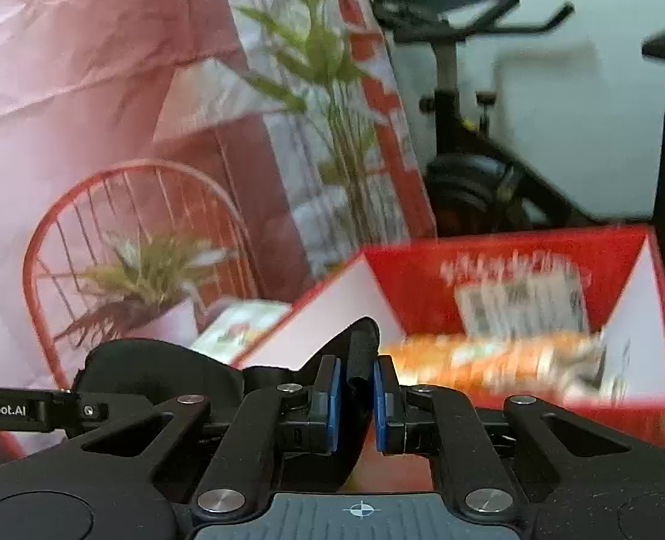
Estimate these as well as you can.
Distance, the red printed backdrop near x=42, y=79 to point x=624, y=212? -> 141.0 cm
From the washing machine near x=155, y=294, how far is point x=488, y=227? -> I don't see a washing machine.
